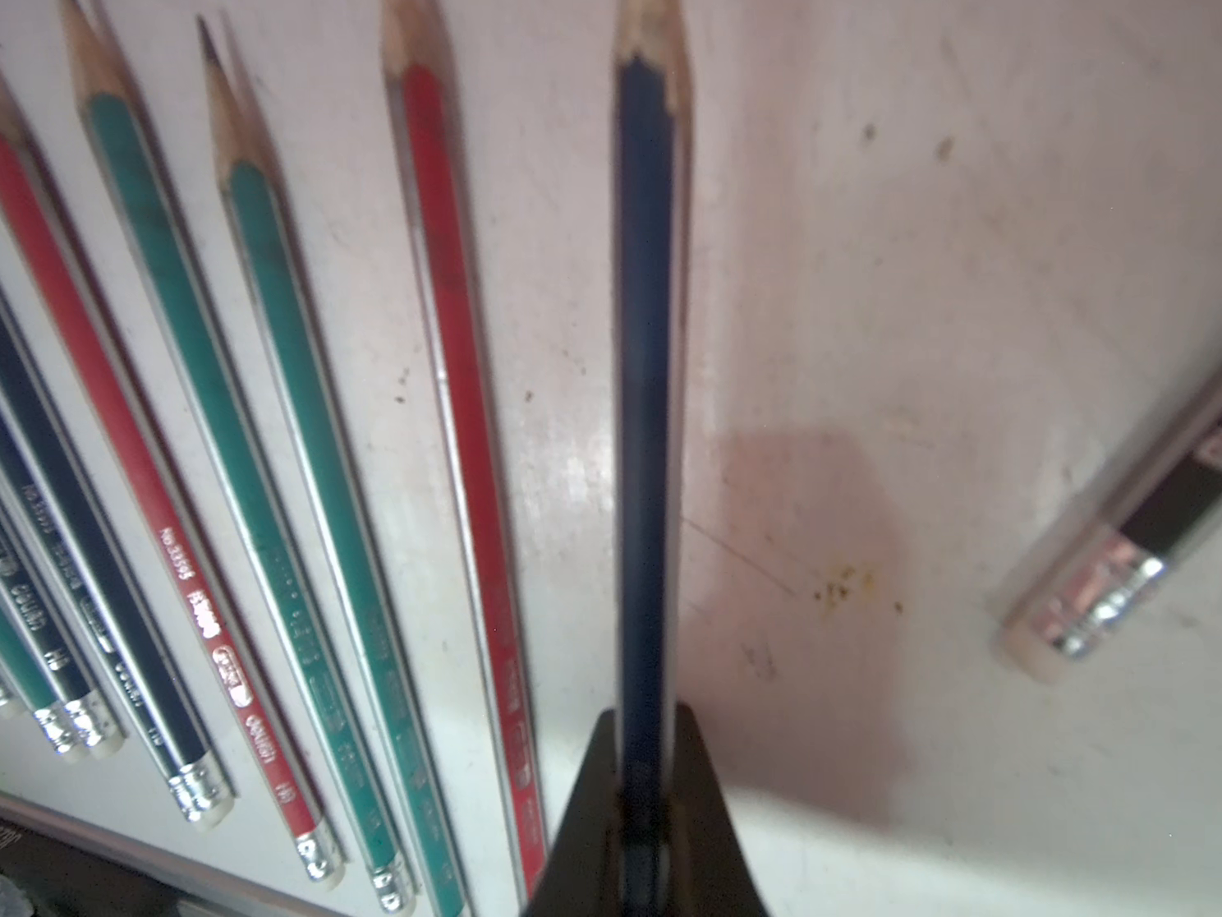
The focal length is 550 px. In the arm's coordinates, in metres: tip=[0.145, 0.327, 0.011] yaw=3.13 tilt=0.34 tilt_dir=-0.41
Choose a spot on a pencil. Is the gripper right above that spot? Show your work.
Pencil: pixel (412, 45)
Going straight down, the gripper lands at: (660, 727)
Offset right in the picture ~ -0.034 m
Offset up in the picture ~ 0.099 m
Picture right, in the arm's axes = (cos(yaw), sin(yaw)) = (cos(3.13), sin(3.13)) = (-1.000, 0.012)
Picture up, in the arm's axes = (-sin(yaw), cos(yaw)) = (-0.012, -1.000)
Move = offset right * picture right + offset up * picture up = -0.034 * (-1.000, 0.012) + 0.099 * (-0.012, -1.000) = (0.033, -0.099) m
Goal = tip + move = (0.145, 0.327) + (0.033, -0.099) = (0.178, 0.228) m
Length of the move = sqrt(0.033**2 + (-0.099)**2) = 0.104 m
Lined up (within 0.02 m)? 0.104 >= 0.02, so no
